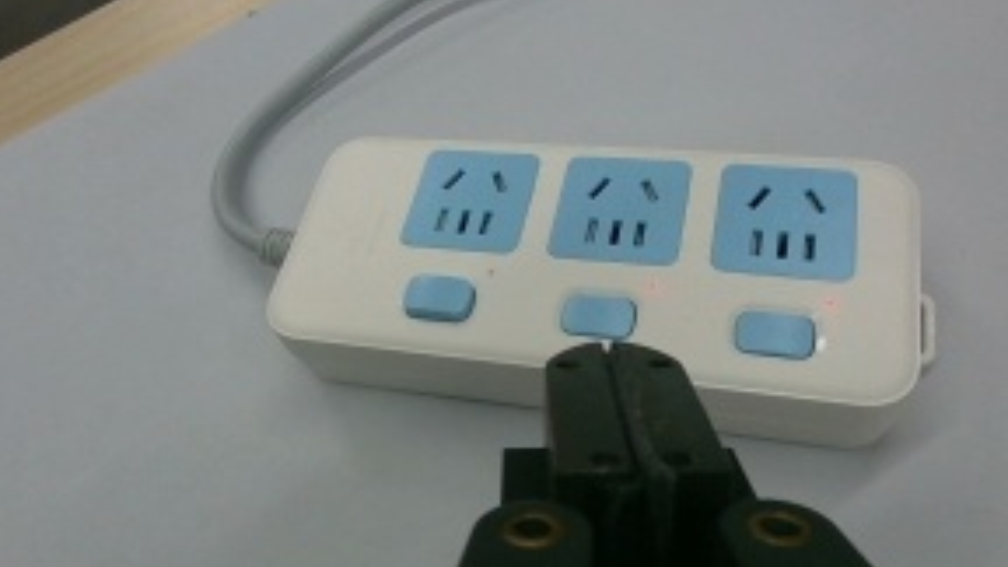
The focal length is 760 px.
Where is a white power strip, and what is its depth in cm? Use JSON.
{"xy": [488, 257], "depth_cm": 20.2}
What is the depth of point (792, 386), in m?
0.17
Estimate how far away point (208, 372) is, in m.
0.24
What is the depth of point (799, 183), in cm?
19.6
